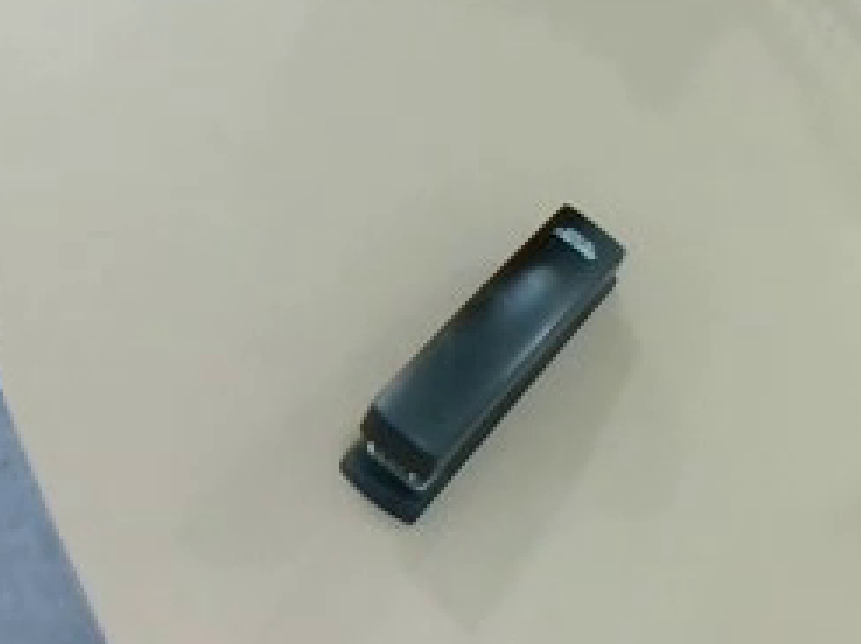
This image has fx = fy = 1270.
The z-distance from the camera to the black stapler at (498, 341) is 40 centimeters.
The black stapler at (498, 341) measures 3 centimeters across.
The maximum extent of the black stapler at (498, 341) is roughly 12 centimeters.
